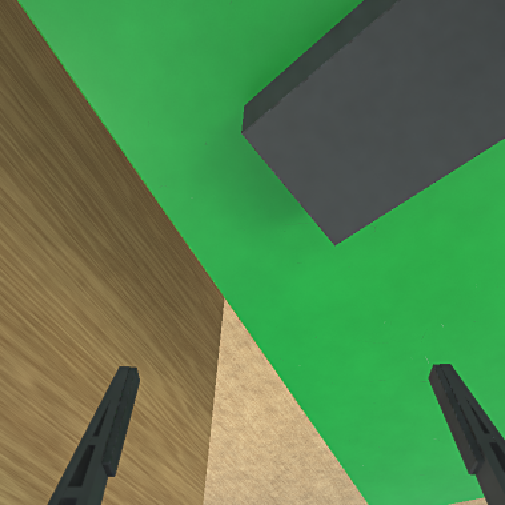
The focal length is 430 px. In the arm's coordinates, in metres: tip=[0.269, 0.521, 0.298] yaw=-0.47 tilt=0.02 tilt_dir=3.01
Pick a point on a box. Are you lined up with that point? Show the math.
Box: pixel (429, 83)
Spot straight below the gripper: (271, 152)
Error right in the image ~ 0.079 m
Error up in the image ~ 0.057 m
Image right, in the arm's axes = (cos(yaw), sin(yaw)) = (cos(-0.47), sin(-0.47)) = (0.892, -0.453)
Image up, in the arm's axes = (-sin(yaw), cos(yaw)) = (0.453, 0.892)
Move = error right * image right + error up * image up = 0.079 * (0.892, -0.453) + 0.057 * (0.453, 0.892) = (0.096, 0.015) m
Goal = tip + move = (0.269, 0.521) + (0.096, 0.015) = (0.365, 0.536) m
Distance to move = sqrt(0.096**2 + 0.015**2) = 0.097 m
Lined up (within 0.02 m)? 0.097 >= 0.02, so no
